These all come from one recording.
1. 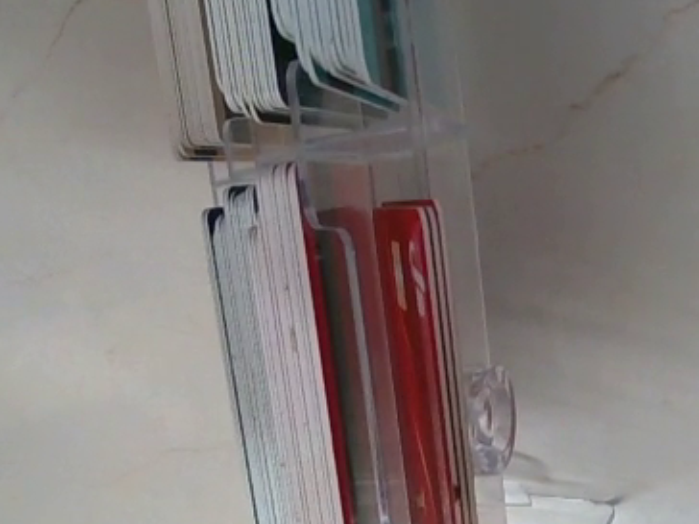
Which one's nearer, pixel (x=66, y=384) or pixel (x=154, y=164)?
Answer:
Pixel (x=154, y=164).
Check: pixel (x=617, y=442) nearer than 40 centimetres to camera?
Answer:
Yes.
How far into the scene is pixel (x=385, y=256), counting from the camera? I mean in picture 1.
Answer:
12.1 centimetres.
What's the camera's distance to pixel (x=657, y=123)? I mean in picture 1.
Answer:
18.2 centimetres.
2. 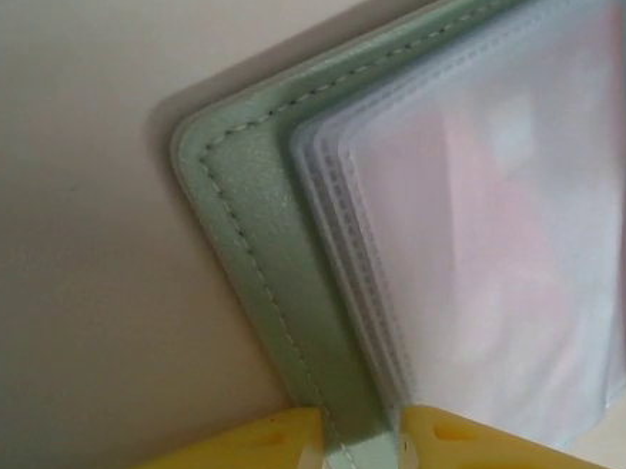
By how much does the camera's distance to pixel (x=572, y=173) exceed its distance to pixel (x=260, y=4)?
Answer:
3.4 centimetres.
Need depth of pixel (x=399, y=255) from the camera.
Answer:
8.5 centimetres.
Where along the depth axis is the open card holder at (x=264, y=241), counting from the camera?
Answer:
7.7 centimetres.
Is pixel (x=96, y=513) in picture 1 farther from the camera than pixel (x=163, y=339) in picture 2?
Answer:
Yes.
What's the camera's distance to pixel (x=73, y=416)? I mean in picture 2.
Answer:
7.3 centimetres.
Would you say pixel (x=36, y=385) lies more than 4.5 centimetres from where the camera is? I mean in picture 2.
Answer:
Yes.
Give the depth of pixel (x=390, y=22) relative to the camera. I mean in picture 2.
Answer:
7.7 centimetres.
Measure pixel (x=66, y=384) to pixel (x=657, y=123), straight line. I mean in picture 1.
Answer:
24.3 centimetres.
